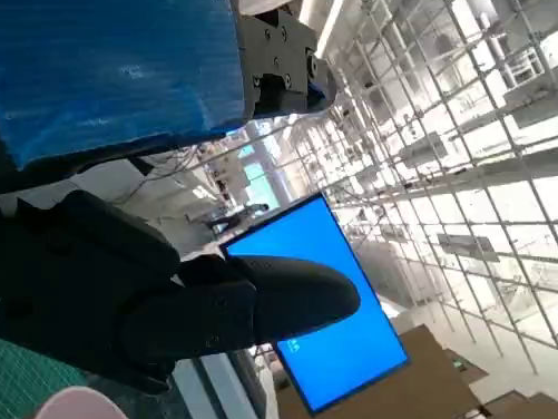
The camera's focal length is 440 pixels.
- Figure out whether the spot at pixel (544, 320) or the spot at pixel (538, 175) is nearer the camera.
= spot at pixel (538, 175)
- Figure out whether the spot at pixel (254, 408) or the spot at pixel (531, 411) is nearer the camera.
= spot at pixel (254, 408)
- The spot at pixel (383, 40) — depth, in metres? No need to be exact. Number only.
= 4.4
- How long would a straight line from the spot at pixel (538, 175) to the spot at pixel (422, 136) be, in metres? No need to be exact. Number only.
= 1.6
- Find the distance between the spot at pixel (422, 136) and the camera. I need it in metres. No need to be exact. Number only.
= 4.5
